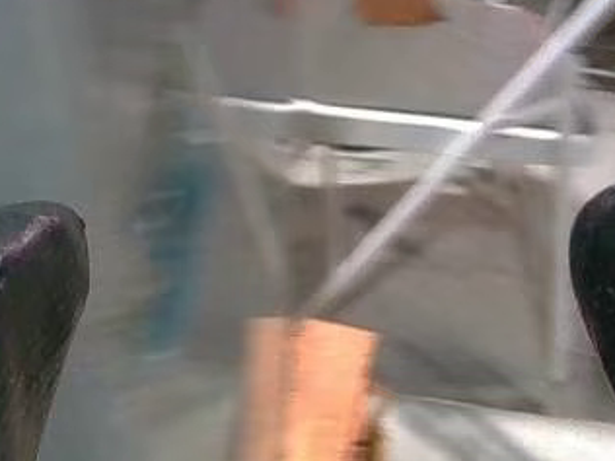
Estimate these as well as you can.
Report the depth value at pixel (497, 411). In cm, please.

Pixel (497, 411) sits about 108.7 centimeters away.

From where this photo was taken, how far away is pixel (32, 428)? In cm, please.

Its depth is about 8.4 centimeters.

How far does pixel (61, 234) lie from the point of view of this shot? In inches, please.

About 3.6 inches from the camera.

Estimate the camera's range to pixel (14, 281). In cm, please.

I'd say 7.7 centimeters.

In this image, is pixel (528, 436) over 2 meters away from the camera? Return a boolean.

False

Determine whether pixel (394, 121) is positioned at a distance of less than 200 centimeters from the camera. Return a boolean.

True

